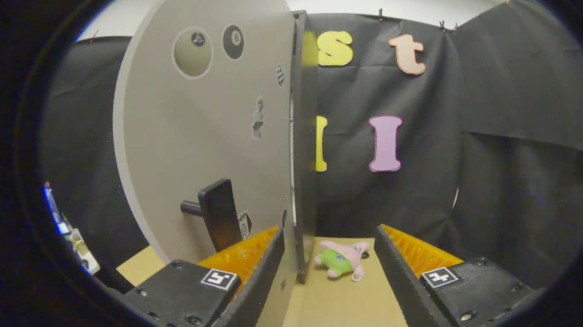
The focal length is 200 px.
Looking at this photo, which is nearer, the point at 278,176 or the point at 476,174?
the point at 278,176

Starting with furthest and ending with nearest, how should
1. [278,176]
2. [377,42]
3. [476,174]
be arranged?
[377,42], [476,174], [278,176]

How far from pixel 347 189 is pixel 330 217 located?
20.5 cm

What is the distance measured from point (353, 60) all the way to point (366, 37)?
7.65 inches

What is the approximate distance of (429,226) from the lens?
0.908 metres

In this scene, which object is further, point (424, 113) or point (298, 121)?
point (424, 113)

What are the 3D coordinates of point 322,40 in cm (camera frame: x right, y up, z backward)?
(12.5, 71.6, -80.0)

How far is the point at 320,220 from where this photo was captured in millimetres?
1021

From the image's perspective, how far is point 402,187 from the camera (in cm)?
90.0

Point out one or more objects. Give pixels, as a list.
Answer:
- wooden table (343, 313)
- black billiard ball (234, 42)
- grey shoe cabinet door (205, 134)
- dark handle (216, 220)

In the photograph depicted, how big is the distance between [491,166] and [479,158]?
95 mm

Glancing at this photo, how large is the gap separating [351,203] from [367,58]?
0.864 metres

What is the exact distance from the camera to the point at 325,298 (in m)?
0.497

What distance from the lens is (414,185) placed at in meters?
0.882

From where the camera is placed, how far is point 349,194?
96.2 centimetres

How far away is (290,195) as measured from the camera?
0.462 m

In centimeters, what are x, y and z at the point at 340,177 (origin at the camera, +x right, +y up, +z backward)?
(23.8, -8.3, -94.8)

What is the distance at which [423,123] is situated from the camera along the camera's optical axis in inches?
31.55
